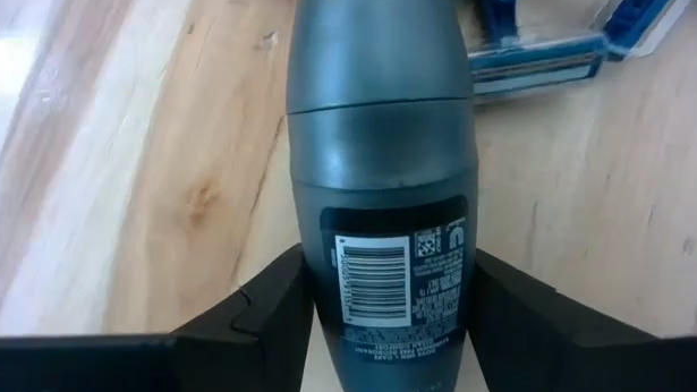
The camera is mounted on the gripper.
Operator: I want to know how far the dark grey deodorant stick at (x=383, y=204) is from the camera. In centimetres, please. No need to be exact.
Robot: I'd estimate 7cm.
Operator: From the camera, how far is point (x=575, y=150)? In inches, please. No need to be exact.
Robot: I'd say 4in.
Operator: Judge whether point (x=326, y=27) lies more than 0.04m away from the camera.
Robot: yes
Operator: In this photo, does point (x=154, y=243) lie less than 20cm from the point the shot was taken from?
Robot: yes
